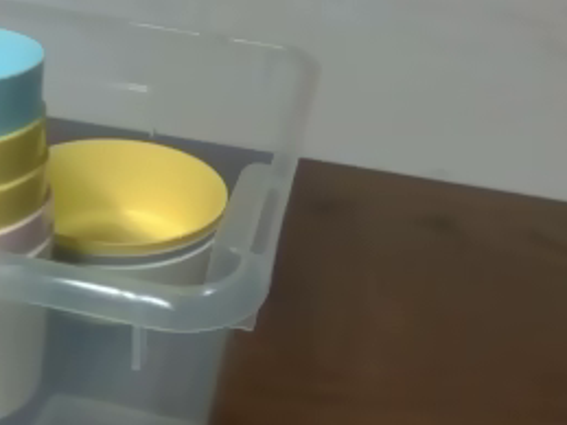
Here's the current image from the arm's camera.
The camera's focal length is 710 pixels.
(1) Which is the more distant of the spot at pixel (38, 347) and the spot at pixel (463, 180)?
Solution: The spot at pixel (463, 180) sits farther back.
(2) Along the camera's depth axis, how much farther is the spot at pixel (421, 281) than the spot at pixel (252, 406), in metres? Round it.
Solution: I'd say 0.13 metres.
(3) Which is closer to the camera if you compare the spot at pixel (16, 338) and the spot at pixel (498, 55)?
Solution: I'd say the spot at pixel (16, 338).
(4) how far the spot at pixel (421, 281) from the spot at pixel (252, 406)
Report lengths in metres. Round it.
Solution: About 0.17 metres apart.
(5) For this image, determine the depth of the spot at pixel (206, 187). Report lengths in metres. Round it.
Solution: About 0.40 metres from the camera.
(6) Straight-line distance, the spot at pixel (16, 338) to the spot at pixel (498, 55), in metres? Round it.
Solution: Estimated: 0.46 metres.
